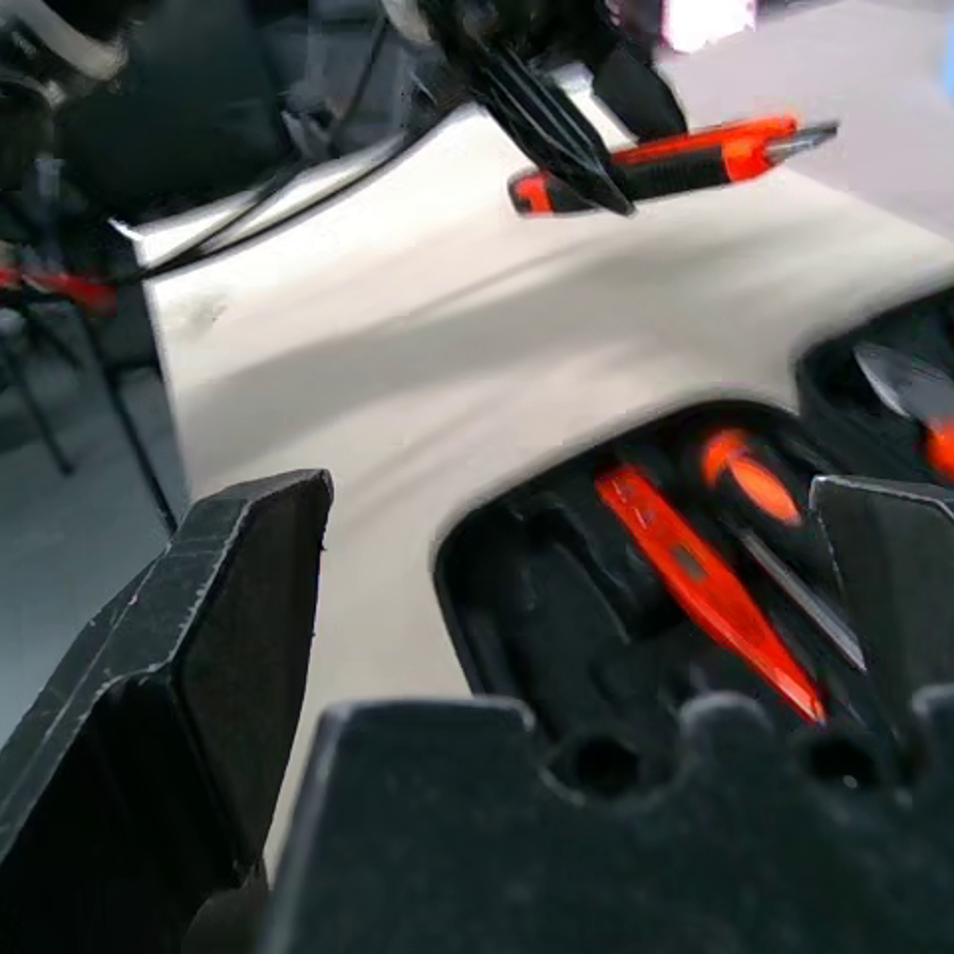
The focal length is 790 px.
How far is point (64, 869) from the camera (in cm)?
5.3
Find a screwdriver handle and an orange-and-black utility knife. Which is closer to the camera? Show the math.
Screwdriver handle: at (726, 154), depth ≈ 27.0 cm
Orange-and-black utility knife: at (700, 581), depth ≈ 23.2 cm
Comparison: 23.2 < 27.0
Answer: orange-and-black utility knife
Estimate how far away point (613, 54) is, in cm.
29.2
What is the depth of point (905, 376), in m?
0.266
